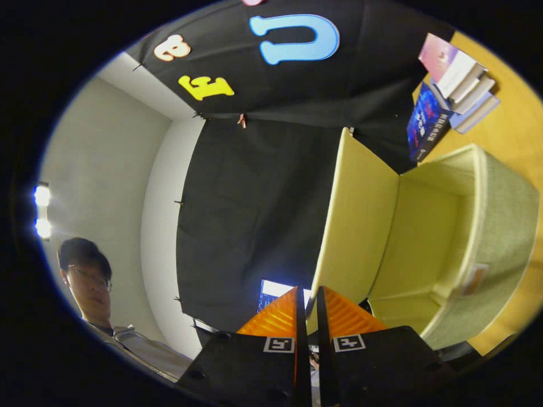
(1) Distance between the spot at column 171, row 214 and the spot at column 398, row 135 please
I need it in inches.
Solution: 79.2 inches
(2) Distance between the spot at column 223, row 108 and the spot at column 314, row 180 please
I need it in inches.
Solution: 33.8 inches
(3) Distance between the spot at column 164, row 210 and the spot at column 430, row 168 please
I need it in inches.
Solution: 81.8 inches
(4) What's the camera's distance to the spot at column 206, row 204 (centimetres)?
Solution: 129.3 centimetres
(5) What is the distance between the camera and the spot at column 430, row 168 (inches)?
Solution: 6.6 inches
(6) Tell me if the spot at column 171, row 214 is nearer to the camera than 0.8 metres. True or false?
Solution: False
